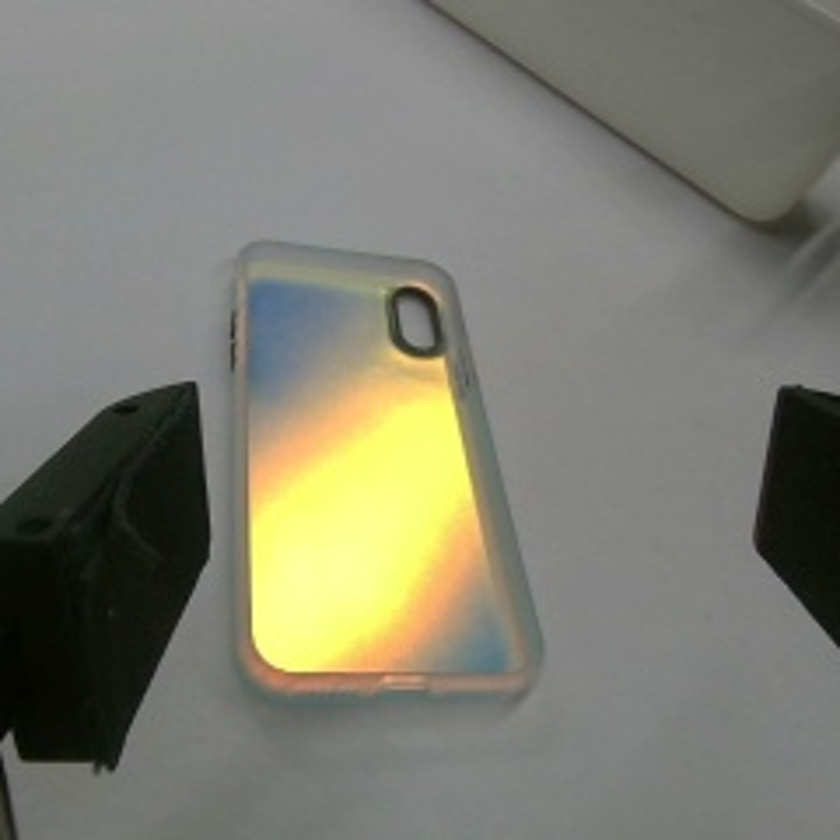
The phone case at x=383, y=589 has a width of 7.4cm.
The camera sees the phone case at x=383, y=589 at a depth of 18.8cm.
